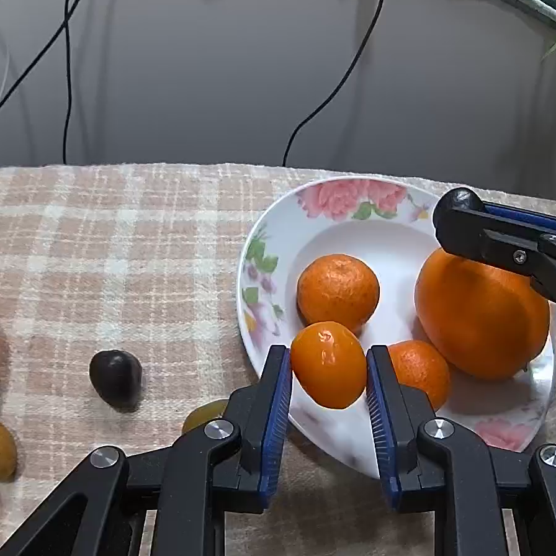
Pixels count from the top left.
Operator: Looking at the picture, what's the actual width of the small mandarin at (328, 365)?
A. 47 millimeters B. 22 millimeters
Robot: B.
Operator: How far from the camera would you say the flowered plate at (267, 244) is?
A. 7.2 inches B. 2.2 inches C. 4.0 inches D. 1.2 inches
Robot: A.
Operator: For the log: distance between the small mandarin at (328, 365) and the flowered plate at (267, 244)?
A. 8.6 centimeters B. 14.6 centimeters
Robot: A.
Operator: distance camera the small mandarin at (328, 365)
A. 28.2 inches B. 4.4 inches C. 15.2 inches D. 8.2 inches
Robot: B.
